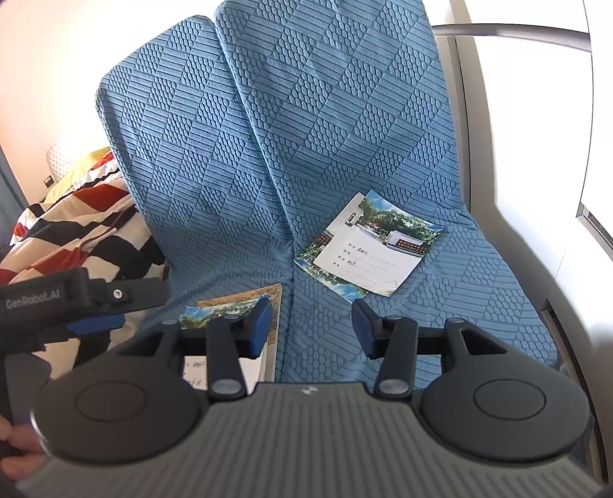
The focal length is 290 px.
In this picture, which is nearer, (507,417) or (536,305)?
(507,417)

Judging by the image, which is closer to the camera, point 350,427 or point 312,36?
point 350,427

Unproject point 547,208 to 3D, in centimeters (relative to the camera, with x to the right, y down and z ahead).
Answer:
(35.6, -5.0, 31.9)

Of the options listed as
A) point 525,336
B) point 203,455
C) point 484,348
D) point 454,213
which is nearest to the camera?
point 203,455

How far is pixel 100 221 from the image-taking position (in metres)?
0.603

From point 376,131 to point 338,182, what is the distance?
0.117m

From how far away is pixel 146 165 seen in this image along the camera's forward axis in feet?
1.717

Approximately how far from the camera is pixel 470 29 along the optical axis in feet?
1.117

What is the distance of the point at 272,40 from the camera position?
38.1 centimetres

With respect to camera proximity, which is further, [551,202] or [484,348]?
[551,202]

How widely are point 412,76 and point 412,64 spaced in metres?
0.021

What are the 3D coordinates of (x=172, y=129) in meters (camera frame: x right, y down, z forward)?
(-0.270, -0.217, 0.478)

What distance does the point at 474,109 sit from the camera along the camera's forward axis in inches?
18.07

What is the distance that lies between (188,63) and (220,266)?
42.3cm

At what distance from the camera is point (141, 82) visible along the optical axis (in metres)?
0.424

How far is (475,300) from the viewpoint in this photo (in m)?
0.341

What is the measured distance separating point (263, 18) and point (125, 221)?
563mm

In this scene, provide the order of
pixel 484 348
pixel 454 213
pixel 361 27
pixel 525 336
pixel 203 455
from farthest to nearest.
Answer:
pixel 454 213 → pixel 361 27 → pixel 525 336 → pixel 484 348 → pixel 203 455

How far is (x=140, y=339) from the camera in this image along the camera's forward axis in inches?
2.95

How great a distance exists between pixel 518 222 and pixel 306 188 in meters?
0.400

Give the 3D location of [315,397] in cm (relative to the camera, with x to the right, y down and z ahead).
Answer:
(0.1, 3.3, 5.5)

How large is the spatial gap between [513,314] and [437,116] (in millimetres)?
329

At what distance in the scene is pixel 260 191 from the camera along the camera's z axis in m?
0.524
